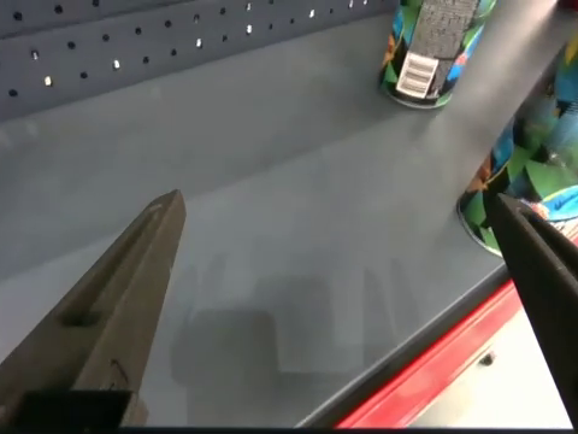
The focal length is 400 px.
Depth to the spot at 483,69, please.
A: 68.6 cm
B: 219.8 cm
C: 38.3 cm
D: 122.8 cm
C
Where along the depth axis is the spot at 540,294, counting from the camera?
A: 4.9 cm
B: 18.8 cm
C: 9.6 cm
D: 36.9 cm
C
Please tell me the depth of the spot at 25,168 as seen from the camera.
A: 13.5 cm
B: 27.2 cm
B
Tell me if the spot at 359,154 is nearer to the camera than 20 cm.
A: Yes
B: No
B
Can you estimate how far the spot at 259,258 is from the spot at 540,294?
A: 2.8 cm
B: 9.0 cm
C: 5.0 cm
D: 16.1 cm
D
